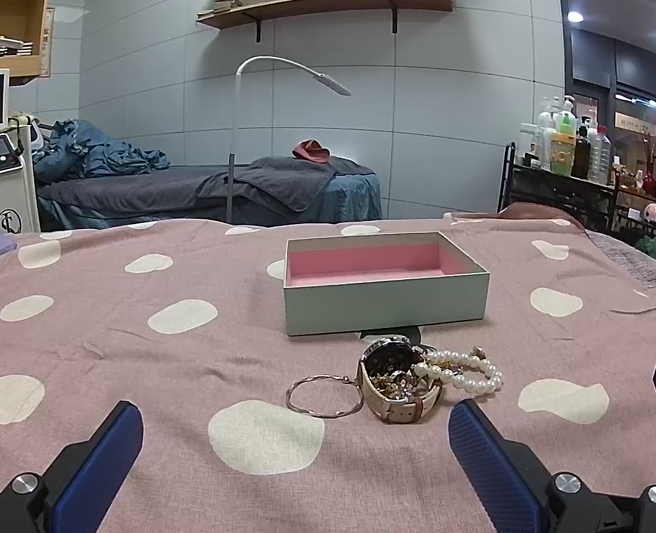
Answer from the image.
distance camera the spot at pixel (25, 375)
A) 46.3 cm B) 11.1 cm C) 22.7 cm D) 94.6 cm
C
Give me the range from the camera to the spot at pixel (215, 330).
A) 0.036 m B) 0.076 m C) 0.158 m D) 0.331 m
D
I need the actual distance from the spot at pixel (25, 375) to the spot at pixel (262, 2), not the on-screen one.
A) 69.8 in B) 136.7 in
A
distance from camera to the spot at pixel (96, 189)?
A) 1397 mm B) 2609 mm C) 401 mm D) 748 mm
A
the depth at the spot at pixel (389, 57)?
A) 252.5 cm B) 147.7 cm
B
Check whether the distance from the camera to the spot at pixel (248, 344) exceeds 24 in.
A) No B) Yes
A
